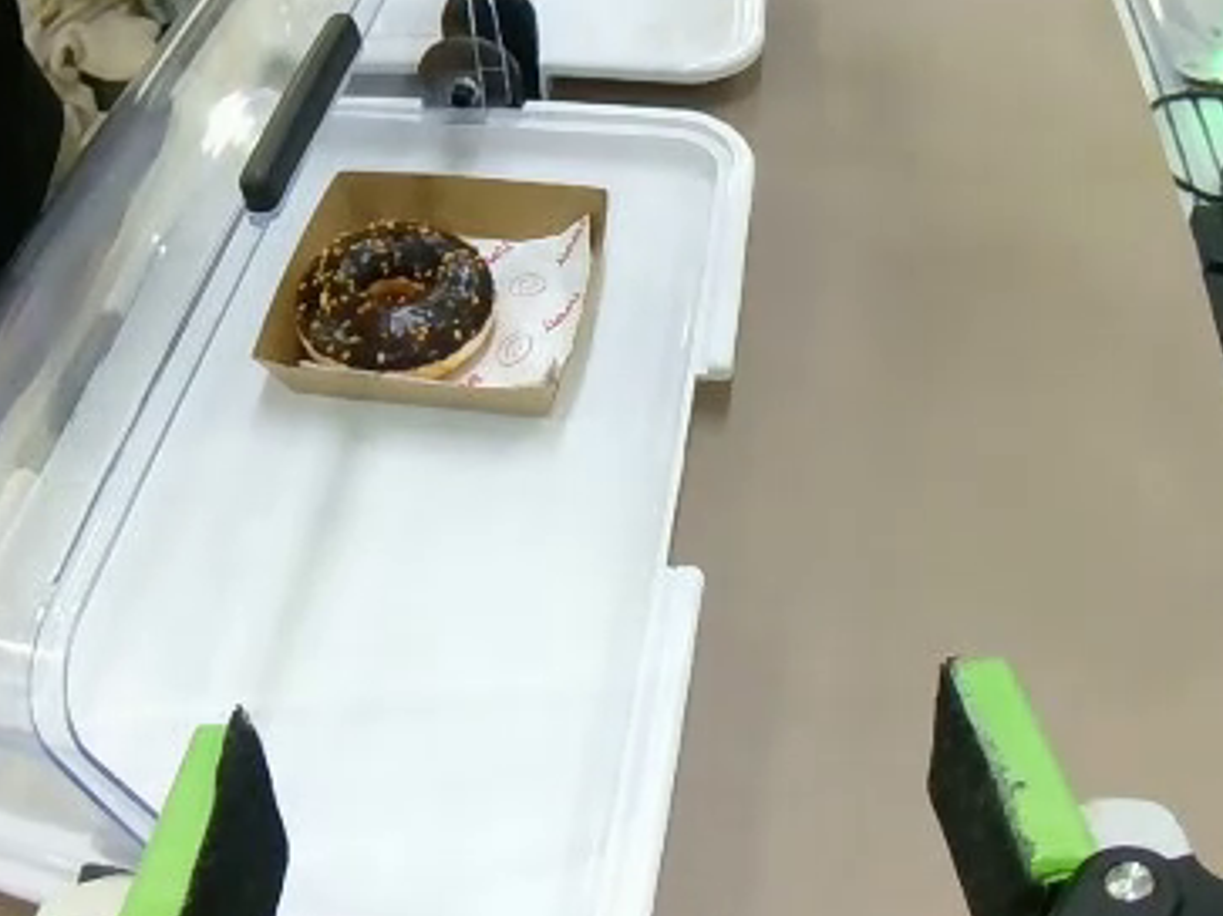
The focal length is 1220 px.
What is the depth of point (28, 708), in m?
0.282
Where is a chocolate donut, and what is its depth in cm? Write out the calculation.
Position in the image: (399, 294)
Edges: (298, 299), (493, 299)
Span in pixels = 493 - 298 = 195 px
Physical span ~ 9.1 cm
Depth = focal length * physical span / span in pixels = 1220 * 9.1 / 195 = 56.9 cm
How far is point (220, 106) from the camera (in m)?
0.396
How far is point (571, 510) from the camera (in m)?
0.504
